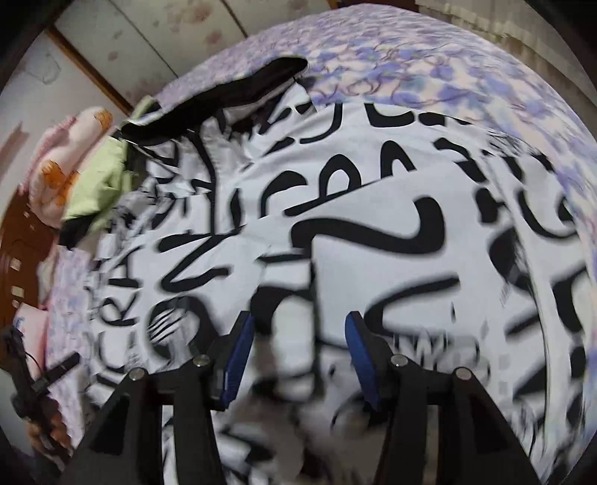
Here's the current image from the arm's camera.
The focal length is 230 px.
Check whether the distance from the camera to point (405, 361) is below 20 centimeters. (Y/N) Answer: Y
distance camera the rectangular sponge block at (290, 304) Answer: I can't answer that: there isn't a rectangular sponge block in the photo.
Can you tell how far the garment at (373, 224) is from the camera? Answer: about 15.1 centimeters
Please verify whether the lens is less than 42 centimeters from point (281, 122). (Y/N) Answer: Y
